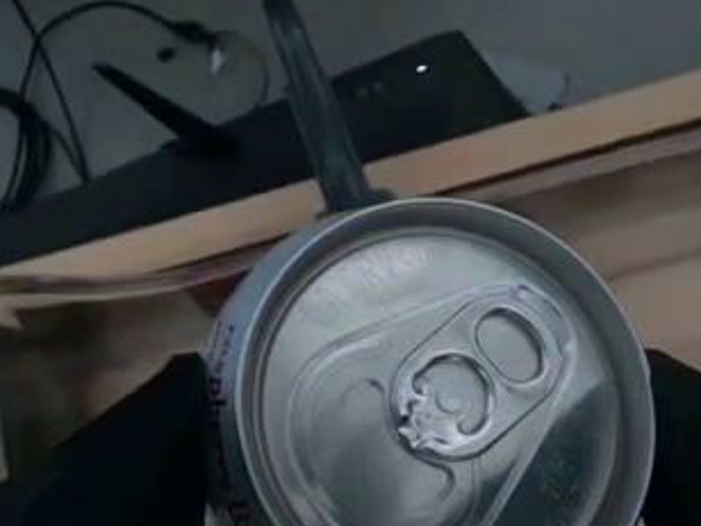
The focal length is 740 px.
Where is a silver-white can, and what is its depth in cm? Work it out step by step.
Location: (433, 413)
Edges: (209, 434), (650, 426)
Apparent size = √((650 − 209)² + (434 − 426)²) = 441 px
Real size ≈ 5.4 cm
Depth = focal length × real size ÷ apparent size = 740 × 5.4 ÷ 441 = 9.1 cm
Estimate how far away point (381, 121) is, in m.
0.58
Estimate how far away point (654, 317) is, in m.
0.21
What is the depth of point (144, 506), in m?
0.07
